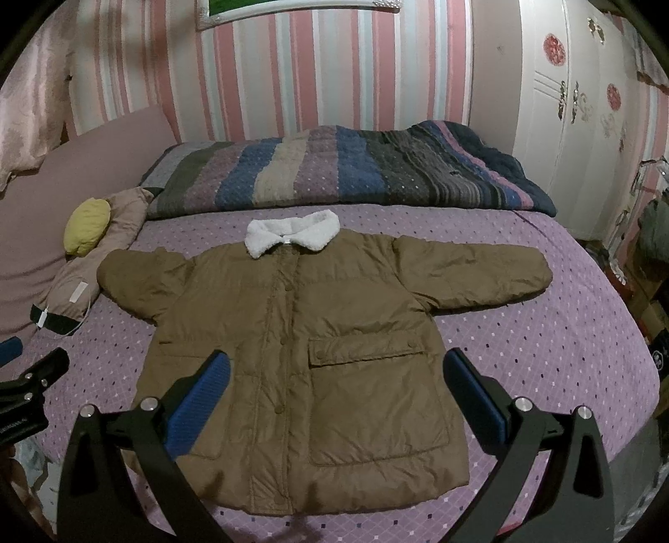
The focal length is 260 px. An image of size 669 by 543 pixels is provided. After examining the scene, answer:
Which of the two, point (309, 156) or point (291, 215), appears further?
point (309, 156)

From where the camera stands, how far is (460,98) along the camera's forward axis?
4.542 ft

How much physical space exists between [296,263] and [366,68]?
1.527m

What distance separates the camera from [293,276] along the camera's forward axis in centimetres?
59.7

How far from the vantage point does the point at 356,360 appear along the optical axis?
41.3cm

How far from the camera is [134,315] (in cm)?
53.8

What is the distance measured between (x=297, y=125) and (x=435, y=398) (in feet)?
5.903

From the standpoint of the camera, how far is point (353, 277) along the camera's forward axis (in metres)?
0.579

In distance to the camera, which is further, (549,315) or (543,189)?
(543,189)

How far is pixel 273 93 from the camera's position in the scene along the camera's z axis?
140.6 centimetres

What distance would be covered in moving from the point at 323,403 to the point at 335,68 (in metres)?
1.814

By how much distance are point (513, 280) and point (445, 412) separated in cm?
38.7

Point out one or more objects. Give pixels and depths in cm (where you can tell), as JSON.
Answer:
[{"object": "brown padded coat", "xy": [301, 343], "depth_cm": 44.3}, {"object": "purple dotted bed", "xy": [543, 334], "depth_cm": 44.4}, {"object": "white wardrobe", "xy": [585, 108]}, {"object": "white fleece collar", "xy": [290, 232]}]

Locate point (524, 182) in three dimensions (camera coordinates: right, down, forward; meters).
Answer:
(0.936, -0.455, 0.959)

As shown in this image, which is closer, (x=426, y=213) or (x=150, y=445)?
(x=150, y=445)

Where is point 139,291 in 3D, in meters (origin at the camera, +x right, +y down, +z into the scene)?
(-0.539, 0.046, 0.561)

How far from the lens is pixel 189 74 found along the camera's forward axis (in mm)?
1200

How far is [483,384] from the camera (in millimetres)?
80
